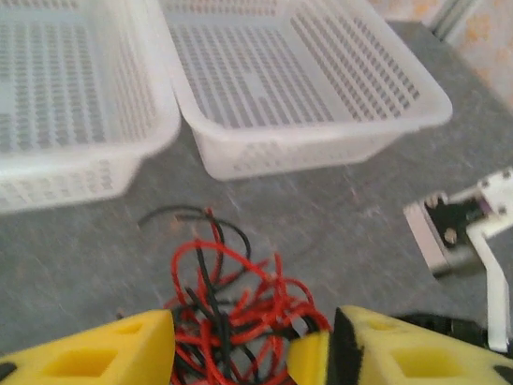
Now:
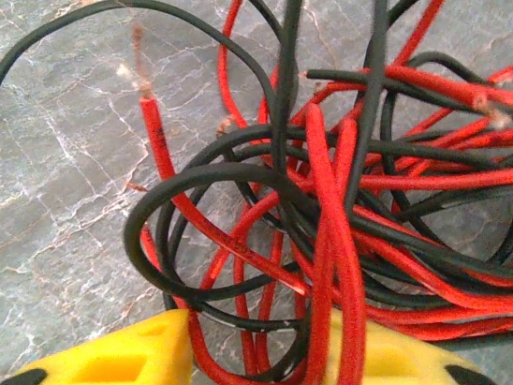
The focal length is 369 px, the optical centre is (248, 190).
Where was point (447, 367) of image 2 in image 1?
on the gripper
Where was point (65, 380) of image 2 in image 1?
on the gripper
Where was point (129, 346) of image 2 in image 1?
on the gripper
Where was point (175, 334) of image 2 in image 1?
on the gripper
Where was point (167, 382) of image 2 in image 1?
on the gripper
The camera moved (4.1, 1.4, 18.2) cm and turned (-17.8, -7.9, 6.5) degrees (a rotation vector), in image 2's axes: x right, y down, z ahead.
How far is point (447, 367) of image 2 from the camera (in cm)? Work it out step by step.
Match in image 1: it moves with the camera, so can't triangulate
Depth ≈ 6.2 cm
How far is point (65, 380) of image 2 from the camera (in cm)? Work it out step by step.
Match in image 1: it moves with the camera, so can't triangulate
Depth ≈ 6.0 cm
